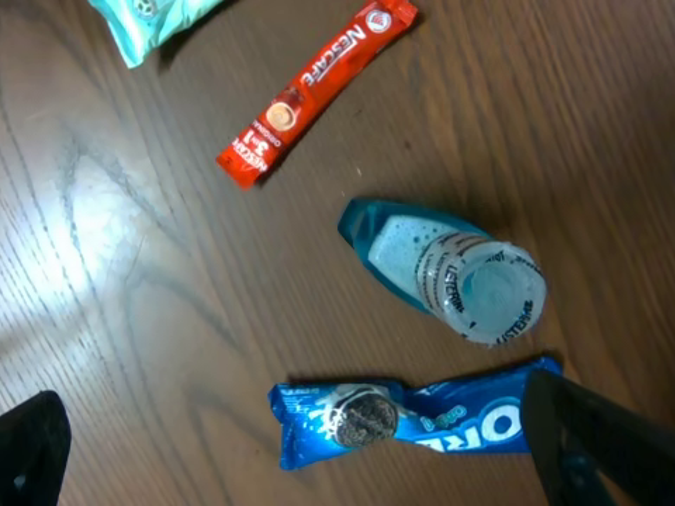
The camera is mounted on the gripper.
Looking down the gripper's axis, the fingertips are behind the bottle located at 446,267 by 2.0 inches.
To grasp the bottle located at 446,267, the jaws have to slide right.
